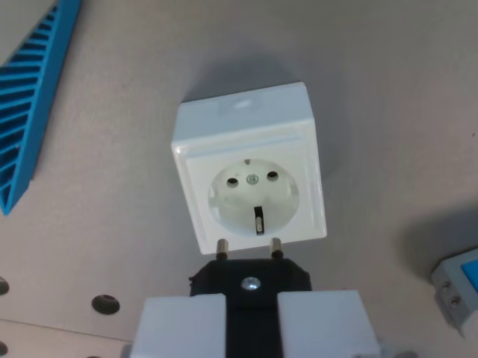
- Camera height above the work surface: 0.218m
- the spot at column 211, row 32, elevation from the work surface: 0.000m
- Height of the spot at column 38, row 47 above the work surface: 0.028m
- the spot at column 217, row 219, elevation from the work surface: 0.049m
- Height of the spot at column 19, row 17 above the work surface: 0.038m
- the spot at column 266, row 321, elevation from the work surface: 0.143m
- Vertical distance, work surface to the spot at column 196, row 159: 0.051m
